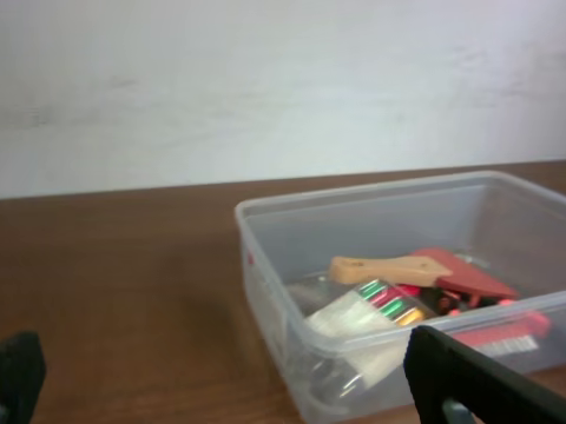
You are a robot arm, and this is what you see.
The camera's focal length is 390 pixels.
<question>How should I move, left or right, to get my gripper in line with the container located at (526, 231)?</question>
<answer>right</answer>
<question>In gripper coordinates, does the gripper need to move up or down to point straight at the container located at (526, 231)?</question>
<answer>down</answer>
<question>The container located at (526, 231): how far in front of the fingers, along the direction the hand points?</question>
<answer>27.7 centimetres</answer>
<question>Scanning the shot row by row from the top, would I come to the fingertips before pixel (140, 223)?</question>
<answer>no</answer>
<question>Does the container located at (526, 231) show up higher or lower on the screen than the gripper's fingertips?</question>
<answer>higher</answer>
